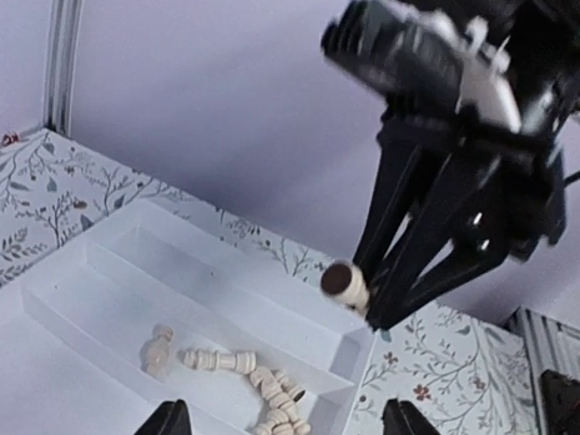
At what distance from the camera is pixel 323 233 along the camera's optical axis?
55.1 cm

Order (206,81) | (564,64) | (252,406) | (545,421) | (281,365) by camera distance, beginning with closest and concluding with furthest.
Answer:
(564,64) → (252,406) → (281,365) → (545,421) → (206,81)

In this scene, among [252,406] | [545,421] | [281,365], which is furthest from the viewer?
[545,421]

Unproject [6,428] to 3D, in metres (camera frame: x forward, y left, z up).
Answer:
(0.214, 0.186, -0.141)

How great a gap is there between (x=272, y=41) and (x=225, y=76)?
0.074 meters

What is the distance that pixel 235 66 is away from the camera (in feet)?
1.588

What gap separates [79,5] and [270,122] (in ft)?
1.066

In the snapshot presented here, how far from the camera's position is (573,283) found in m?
0.486

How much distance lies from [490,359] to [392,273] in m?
0.329

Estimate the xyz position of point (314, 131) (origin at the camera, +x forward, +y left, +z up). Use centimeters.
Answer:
(49.4, -2.9, 10.1)

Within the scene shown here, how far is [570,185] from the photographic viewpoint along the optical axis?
43.2 cm

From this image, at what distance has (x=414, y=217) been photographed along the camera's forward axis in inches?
7.21

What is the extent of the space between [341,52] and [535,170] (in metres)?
0.097

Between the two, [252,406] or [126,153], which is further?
[126,153]

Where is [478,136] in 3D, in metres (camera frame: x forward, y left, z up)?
(0.176, -0.085, 0.036)

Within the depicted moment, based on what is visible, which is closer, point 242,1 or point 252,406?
point 252,406

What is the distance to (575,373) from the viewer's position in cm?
43.3

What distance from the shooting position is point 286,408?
0.956 feet

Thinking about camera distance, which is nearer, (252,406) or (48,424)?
(48,424)

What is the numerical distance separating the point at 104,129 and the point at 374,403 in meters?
0.511

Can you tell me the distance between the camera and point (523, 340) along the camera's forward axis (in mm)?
468

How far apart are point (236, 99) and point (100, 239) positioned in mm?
240

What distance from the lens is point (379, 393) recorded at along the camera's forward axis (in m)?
0.346
